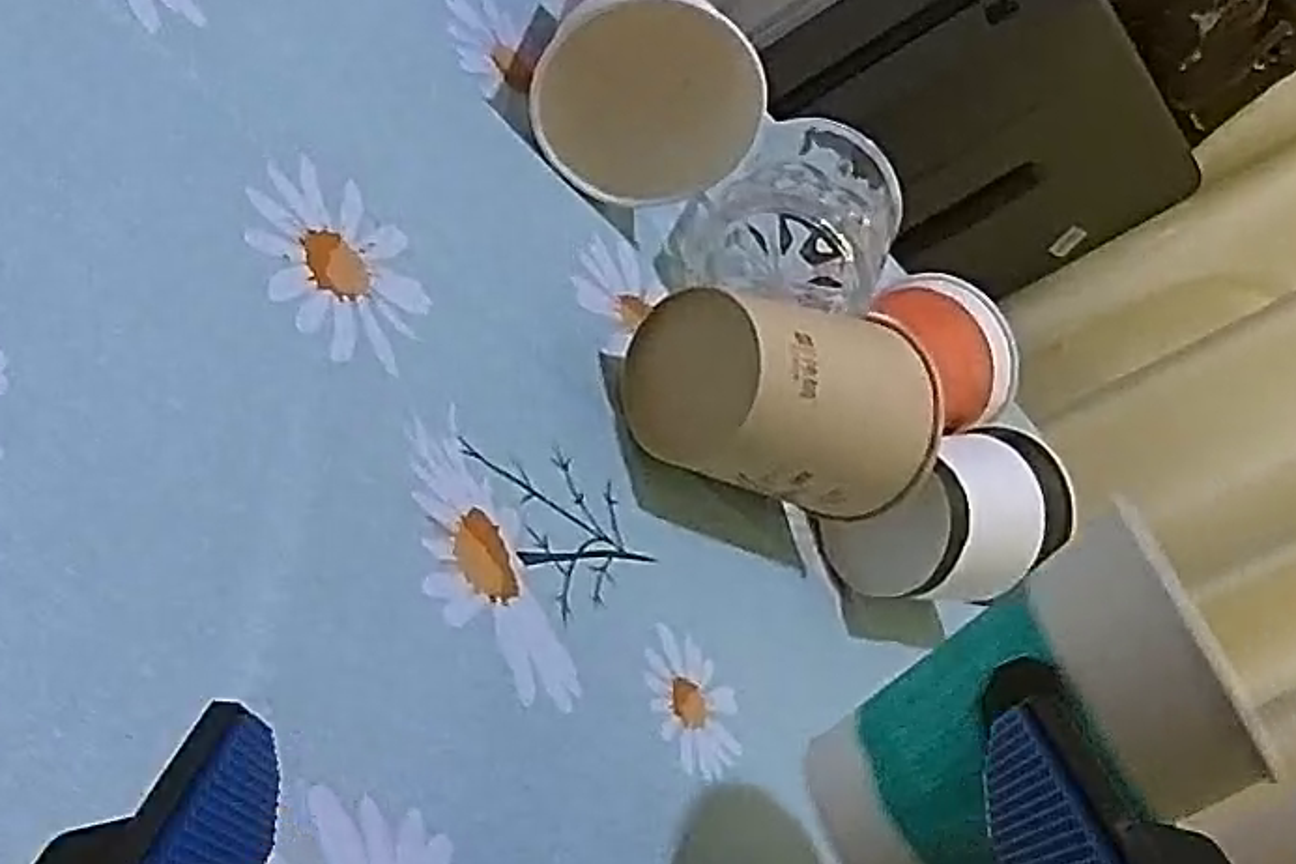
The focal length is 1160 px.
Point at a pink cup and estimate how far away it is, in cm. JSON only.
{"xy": [649, 94], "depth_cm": 36.0}
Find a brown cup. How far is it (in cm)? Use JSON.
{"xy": [775, 397], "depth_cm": 31.0}
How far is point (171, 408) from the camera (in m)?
0.204
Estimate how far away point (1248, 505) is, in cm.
113.1
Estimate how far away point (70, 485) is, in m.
0.178
